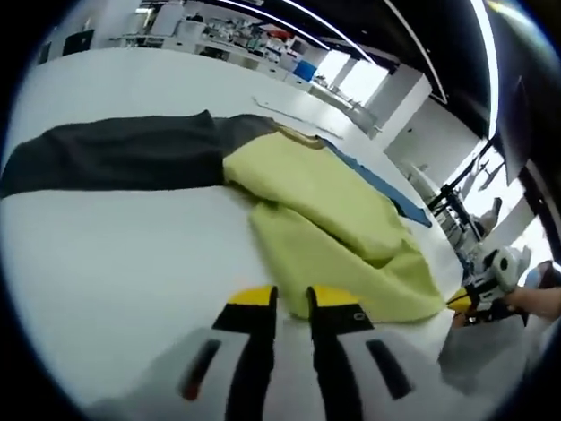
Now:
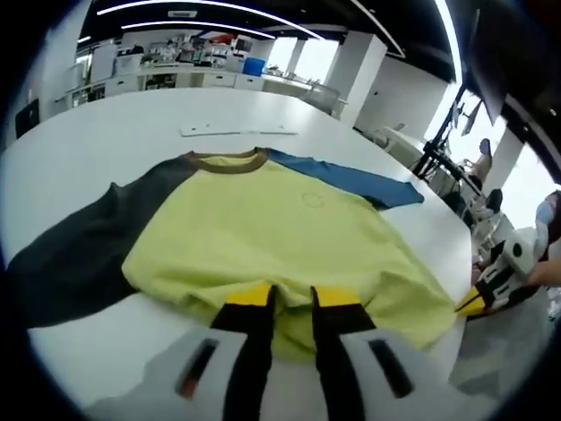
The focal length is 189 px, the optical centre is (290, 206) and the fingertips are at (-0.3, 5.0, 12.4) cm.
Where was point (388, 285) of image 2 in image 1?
[404, 252]
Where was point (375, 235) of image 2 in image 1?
[396, 225]
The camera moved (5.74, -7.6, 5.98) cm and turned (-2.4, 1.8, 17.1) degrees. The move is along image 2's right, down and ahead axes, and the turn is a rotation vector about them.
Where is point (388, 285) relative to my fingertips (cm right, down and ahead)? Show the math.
Match in image 1: (404, 252)
Lens distortion: too large to triangulate
Depth ≈ 16.7 cm
Right of the camera ≈ 10.3 cm
Down from the camera ≈ 8.3 cm
Offset = (right, down, depth) - fingertips = (10.3, 8.3, 16.7) - (-0.3, 5.0, 12.4) = (10.6, 3.3, 4.3) cm
Would the fingertips close on that exact spot? no
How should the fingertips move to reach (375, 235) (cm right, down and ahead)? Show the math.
Match in image 1: (396, 225)
Lens distortion: too large to triangulate
Depth ≈ 24.8 cm
Right of the camera ≈ 12.2 cm
Down from the camera ≈ 4.0 cm
Offset = (right, down, depth) - fingertips = (12.2, 4.0, 24.8) - (-0.3, 5.0, 12.4) = (12.5, -1.0, 12.4) cm
Would the fingertips close on that exact spot? no
